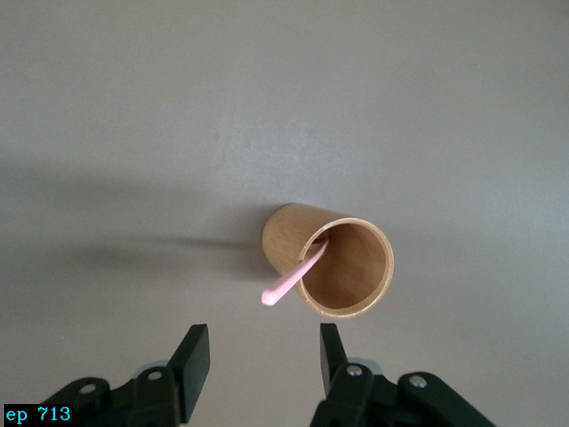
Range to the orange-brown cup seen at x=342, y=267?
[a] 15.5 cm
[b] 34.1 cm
b
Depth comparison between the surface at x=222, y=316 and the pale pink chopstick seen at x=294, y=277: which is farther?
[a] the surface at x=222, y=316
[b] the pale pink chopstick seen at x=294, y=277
a
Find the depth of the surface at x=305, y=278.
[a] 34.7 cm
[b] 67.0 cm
a
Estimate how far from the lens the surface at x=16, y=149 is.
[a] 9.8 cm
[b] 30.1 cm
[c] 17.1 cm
b
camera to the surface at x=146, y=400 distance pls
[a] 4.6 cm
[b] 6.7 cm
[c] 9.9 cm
c
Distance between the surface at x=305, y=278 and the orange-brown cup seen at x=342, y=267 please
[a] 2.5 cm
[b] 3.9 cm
b
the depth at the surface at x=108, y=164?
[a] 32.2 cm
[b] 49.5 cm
a
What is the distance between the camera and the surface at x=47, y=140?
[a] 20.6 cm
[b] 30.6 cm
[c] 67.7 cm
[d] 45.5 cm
b
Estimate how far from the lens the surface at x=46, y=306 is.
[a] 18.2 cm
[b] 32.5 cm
b
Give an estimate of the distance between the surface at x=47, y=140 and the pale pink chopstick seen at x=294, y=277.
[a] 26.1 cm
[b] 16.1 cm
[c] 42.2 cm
a
